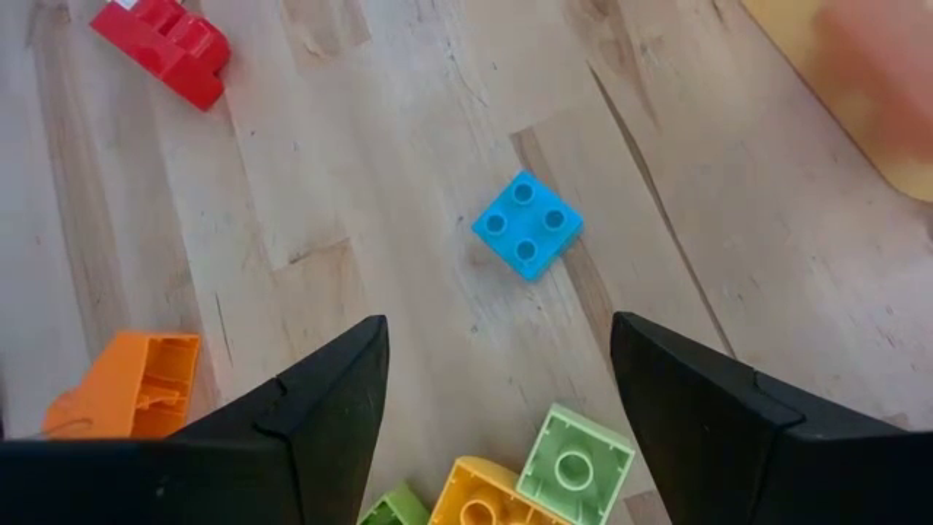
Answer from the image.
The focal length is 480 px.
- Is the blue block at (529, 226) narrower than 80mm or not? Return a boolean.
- True
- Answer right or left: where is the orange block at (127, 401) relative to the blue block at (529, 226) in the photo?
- Left.
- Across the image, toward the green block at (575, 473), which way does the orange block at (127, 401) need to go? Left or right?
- Right.
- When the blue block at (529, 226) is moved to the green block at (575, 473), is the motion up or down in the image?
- Down.
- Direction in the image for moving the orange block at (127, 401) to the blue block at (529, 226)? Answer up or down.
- Up.
